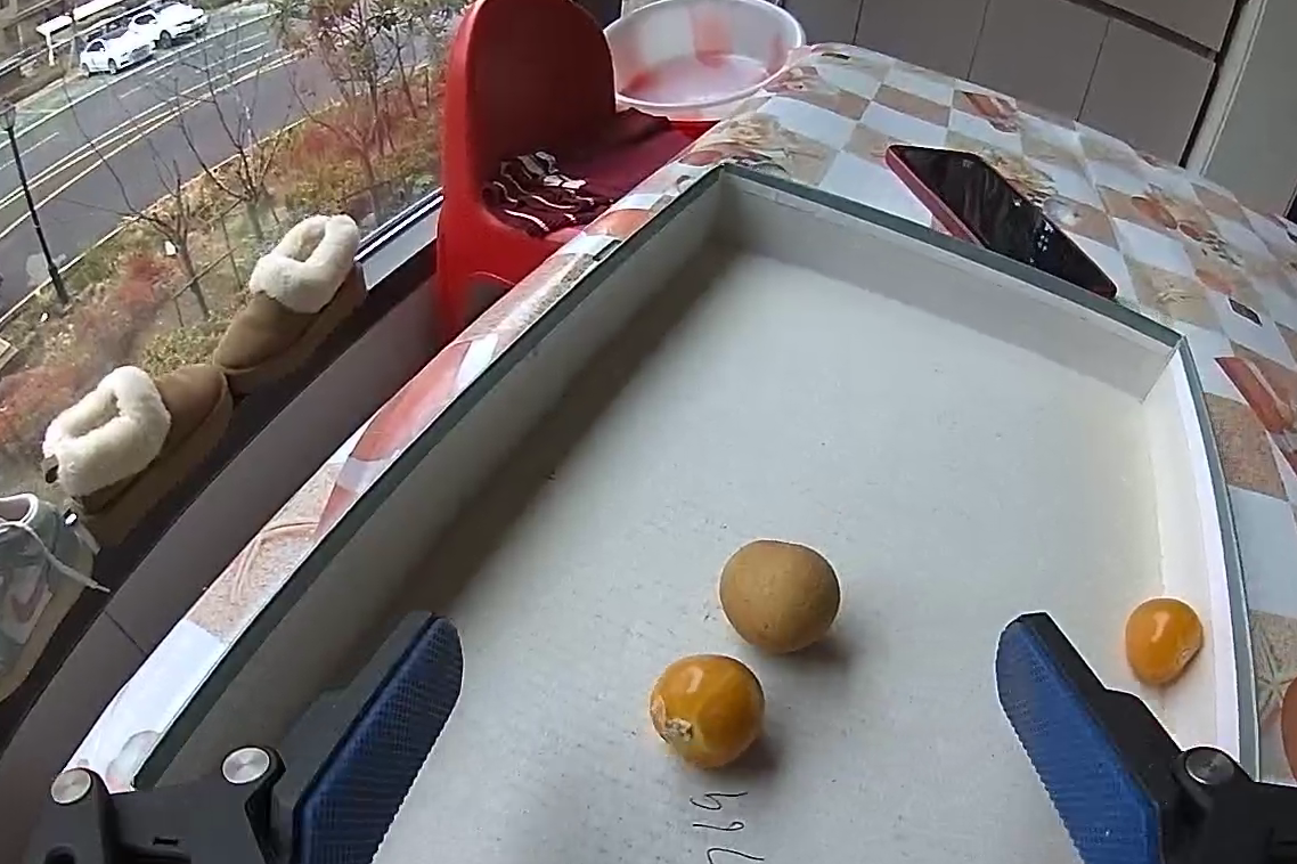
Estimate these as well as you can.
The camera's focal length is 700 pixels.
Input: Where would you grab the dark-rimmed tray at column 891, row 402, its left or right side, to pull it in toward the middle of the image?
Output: left
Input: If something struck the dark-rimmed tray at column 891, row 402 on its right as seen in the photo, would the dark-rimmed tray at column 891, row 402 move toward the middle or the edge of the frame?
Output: the middle
